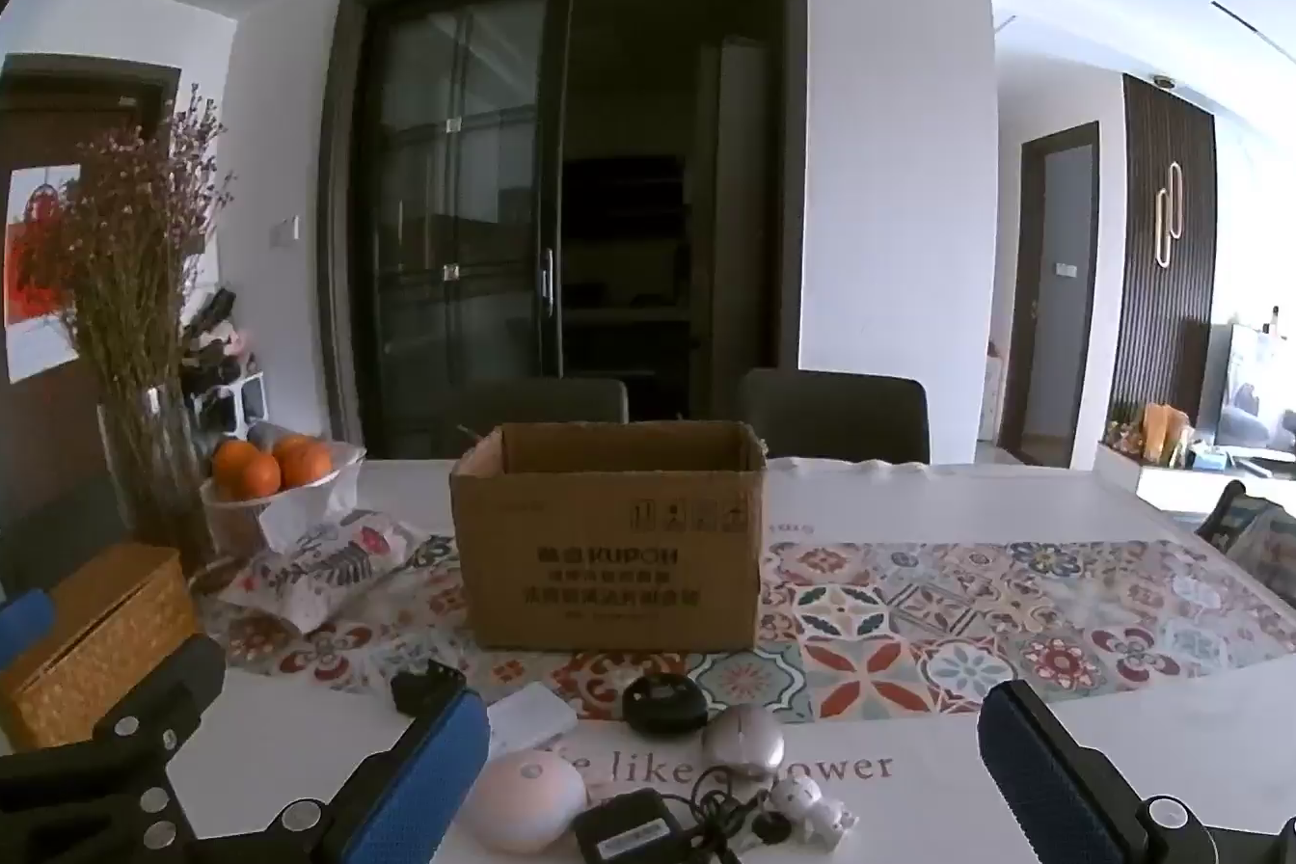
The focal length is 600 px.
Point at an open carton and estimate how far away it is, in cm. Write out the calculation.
Position in the image: (612, 533)
Opposite edges: (456, 540), (762, 538)
Apparent span = sqrt((762 - 456)^2 + (540 - 538)^2) = 306 px
Physical span ≈ 22.7 cm
Distance = focal length * physical span / apparent span = 600 * 22.7 / 306 = 44.5 cm
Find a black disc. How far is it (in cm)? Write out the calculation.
Position in the image: (665, 702)
Opposite edges: (621, 704), (708, 704)
Apparent span = 708 - 621 = 87 px
Physical span ≈ 5.8 cm
Distance = focal length * physical span / apparent span = 600 * 5.8 / 87 = 40.0 cm
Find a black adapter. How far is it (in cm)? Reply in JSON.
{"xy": [629, 837], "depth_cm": 26.8}
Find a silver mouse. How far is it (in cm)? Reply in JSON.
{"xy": [744, 741], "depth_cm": 34.2}
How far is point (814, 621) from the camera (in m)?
0.517
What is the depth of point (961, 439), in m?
1.811
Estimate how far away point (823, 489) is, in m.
0.822
